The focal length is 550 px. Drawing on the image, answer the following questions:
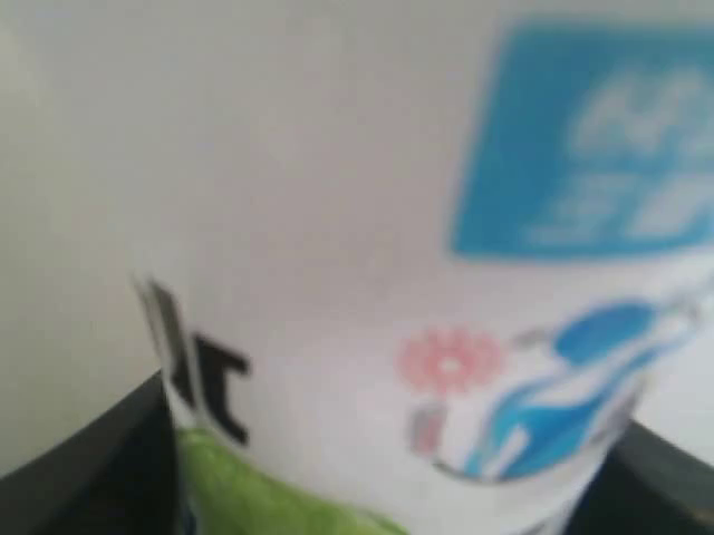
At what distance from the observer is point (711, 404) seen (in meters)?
0.187

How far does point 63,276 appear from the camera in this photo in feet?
0.577

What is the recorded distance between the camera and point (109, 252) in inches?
7.36

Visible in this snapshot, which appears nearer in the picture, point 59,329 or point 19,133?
point 59,329

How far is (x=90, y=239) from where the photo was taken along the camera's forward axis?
18.9cm

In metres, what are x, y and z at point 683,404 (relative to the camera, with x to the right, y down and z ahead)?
(0.109, 0.053, 0.185)

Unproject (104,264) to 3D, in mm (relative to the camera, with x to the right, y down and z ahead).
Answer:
(-83, 6, 182)

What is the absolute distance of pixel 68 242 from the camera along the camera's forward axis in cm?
18.6

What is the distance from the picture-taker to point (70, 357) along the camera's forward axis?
0.157m

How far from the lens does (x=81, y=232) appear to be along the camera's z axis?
0.190 m

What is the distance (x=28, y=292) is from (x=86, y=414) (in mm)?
48

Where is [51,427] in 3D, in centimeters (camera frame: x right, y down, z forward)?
(-7.8, 4.6, 14.2)

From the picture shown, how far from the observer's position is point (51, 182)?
0.205m

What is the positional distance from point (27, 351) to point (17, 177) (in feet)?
0.261

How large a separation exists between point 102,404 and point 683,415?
0.179 meters

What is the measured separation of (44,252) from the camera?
0.181 meters

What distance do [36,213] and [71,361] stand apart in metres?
0.065

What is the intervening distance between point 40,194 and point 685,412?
9.22 inches
